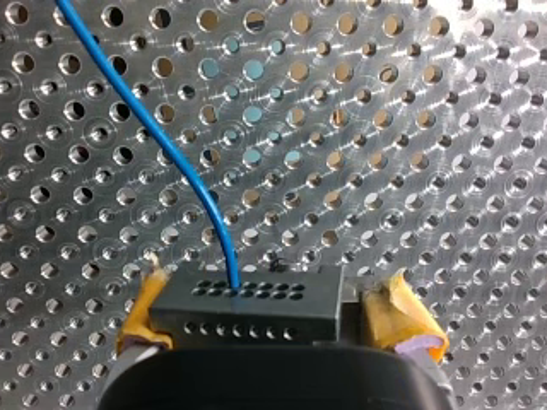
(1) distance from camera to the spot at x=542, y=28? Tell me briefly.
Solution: Depth: 10.4 inches.
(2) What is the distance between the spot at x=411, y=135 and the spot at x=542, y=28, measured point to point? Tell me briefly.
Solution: approx 3.2 inches
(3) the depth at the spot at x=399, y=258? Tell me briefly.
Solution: Around 11.9 inches.
